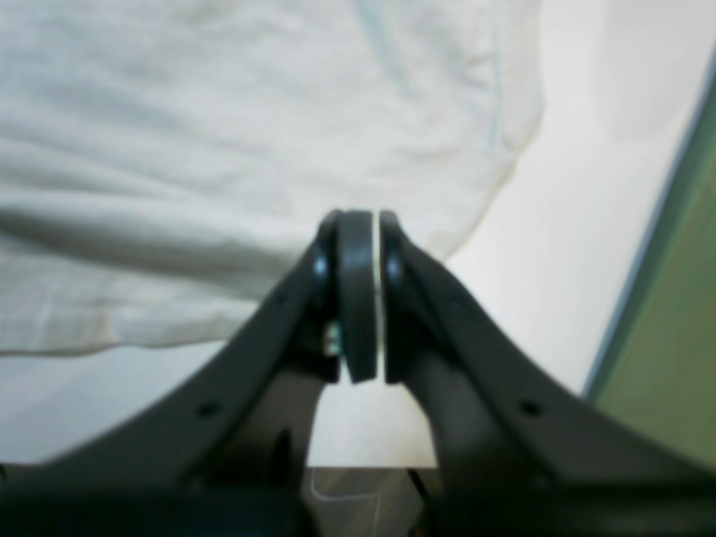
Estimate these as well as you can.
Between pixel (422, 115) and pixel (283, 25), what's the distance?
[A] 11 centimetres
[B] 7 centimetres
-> [B] 7 centimetres
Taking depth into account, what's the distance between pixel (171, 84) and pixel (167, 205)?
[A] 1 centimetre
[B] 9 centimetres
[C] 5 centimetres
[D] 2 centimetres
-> [C] 5 centimetres
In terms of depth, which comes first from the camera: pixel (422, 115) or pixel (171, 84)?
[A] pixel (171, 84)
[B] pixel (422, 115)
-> [A] pixel (171, 84)
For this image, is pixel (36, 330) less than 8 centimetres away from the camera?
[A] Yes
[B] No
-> [B] No
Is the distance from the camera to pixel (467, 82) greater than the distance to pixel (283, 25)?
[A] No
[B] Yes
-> [B] Yes
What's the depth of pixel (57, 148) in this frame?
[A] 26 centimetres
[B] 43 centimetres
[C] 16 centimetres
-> [C] 16 centimetres
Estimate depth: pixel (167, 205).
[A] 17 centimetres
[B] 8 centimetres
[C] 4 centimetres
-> [A] 17 centimetres
